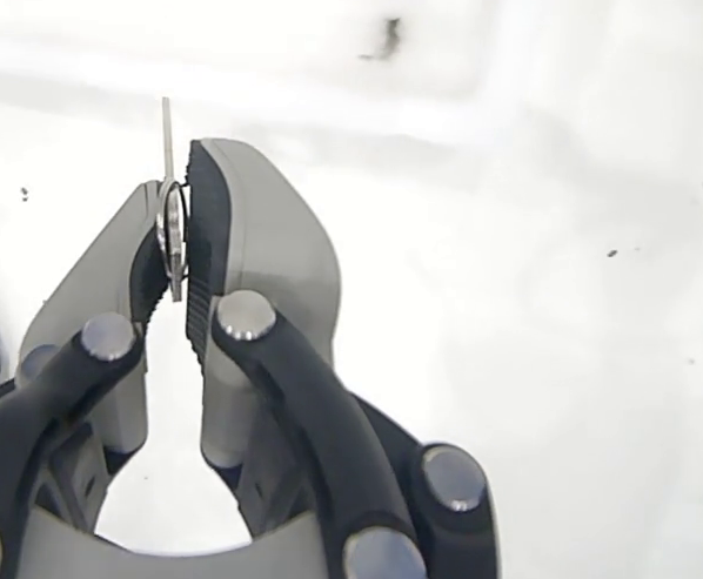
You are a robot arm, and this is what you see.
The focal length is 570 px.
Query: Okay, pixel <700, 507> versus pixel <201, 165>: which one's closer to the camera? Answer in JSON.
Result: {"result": "pixel <201, 165>"}
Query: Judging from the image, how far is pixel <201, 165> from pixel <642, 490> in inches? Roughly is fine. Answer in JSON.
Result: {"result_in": 12}
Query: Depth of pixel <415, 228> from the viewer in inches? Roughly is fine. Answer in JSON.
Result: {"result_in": 11}
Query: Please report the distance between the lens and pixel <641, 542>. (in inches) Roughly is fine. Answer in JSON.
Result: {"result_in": 14}
